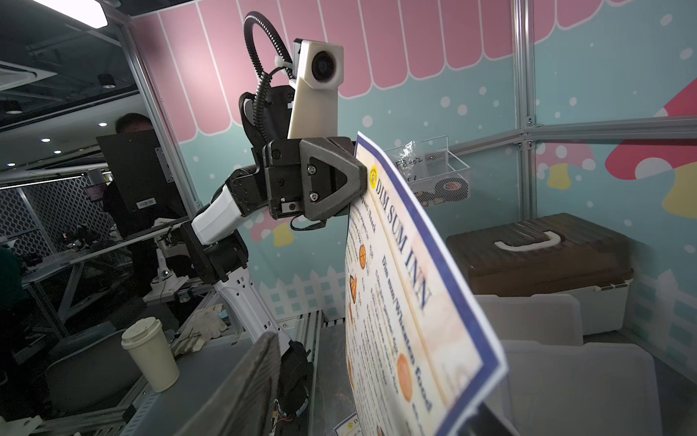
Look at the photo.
The TCP must translate sideways to align with the menu at [424, 351], by 26 mm right.
The distance between the camera and the menu at [424, 351] comes out to 77 mm.
